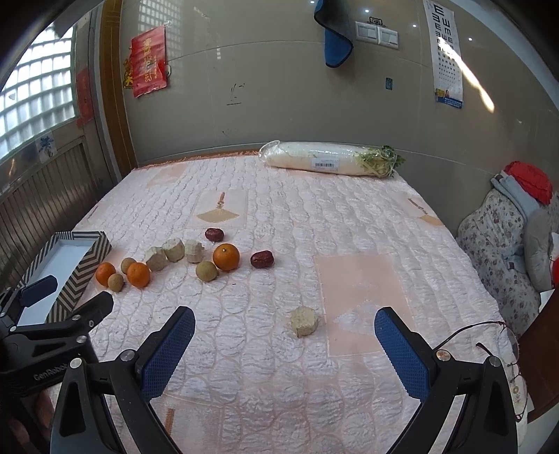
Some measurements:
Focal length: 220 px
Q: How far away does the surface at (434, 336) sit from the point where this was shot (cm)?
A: 17.2
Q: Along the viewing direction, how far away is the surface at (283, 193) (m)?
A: 0.406
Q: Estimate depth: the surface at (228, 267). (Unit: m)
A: 0.250
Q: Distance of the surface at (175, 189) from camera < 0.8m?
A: yes
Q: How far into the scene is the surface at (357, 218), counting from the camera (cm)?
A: 34.1
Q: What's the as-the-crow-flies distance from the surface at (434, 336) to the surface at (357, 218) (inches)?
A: 8.9
